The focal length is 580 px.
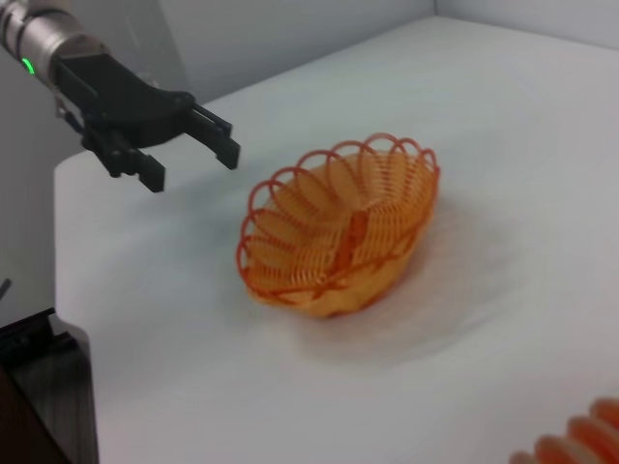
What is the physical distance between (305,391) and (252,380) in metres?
0.036

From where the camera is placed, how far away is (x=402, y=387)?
304 millimetres

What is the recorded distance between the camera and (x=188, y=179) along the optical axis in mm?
619

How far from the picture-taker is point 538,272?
350 mm

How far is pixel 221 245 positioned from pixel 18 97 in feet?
3.045

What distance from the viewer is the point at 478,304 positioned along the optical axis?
340 mm

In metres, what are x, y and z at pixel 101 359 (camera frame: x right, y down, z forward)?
(-0.144, 0.084, 0.396)

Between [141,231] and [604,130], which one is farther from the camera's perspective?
[141,231]

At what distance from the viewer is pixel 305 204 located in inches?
17.89

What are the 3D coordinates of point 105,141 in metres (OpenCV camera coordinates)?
(-0.145, -0.063, 0.406)

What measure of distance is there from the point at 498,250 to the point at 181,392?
0.215 meters

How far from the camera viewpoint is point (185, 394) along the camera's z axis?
0.343 m

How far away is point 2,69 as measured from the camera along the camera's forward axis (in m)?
1.161

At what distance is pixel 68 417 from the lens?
57.31 inches

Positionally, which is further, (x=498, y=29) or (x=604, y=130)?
(x=498, y=29)

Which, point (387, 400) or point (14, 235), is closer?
point (387, 400)

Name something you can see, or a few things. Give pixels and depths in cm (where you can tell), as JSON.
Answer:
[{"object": "bread", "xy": [580, 440]}, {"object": "dark stand", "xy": [39, 388], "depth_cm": 158.4}, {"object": "basket", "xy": [291, 176]}]

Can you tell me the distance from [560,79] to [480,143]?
0.437ft
